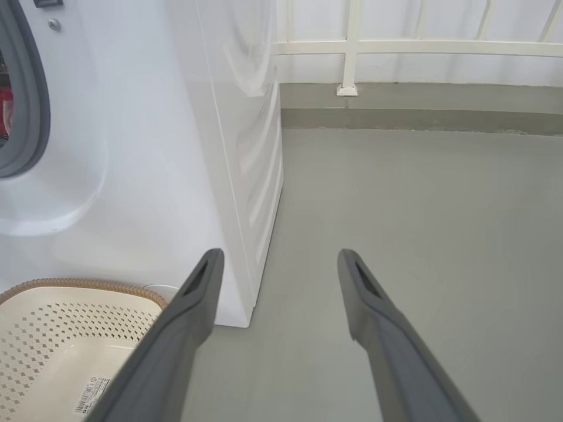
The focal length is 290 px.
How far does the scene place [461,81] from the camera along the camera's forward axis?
111.9 cm

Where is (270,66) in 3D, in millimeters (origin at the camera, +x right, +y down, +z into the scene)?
(-21, -246, 491)

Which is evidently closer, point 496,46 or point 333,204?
point 333,204

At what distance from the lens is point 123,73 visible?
0.670 ft

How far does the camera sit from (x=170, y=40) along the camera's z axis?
0.614ft

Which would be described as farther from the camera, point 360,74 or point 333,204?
point 360,74

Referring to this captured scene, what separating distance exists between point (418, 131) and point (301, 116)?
397mm

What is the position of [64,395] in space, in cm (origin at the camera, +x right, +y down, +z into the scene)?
(-33.5, 28.6, 42.1)

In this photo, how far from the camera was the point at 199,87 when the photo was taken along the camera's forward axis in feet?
0.735

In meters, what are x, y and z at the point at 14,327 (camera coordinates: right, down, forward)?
(-0.405, 0.177, 0.408)

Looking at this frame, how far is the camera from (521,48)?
0.933 meters

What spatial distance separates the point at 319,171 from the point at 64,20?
27.08 inches

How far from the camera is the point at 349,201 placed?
73.5 cm

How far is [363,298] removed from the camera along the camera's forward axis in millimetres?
82

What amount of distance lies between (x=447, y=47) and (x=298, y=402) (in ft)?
3.663

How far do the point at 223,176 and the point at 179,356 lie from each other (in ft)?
0.782

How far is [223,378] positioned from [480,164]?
0.850 meters

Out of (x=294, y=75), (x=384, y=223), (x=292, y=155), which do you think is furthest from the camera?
(x=294, y=75)

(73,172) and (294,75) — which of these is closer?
(73,172)

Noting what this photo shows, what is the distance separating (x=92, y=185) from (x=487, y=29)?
120.9cm

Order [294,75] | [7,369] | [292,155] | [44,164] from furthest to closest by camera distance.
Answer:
[294,75], [292,155], [7,369], [44,164]

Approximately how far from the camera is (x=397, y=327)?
2.82 inches

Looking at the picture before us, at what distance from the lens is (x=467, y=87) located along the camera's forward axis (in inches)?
43.10
